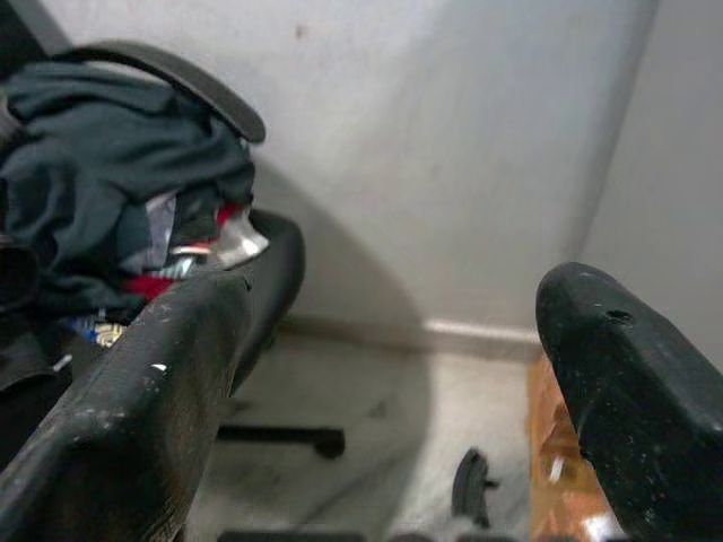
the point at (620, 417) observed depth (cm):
7
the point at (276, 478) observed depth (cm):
85
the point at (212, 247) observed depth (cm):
54
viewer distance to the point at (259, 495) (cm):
84
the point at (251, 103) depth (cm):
70
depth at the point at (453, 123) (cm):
66
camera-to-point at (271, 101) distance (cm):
69
